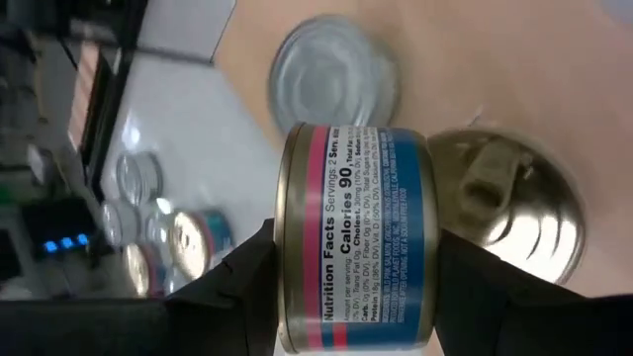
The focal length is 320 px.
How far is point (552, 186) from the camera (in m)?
0.145
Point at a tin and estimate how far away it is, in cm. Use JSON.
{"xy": [357, 230], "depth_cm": 7.9}
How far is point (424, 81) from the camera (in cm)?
19.4
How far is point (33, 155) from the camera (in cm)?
360.1
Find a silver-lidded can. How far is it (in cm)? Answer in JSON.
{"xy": [332, 79], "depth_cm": 20.4}
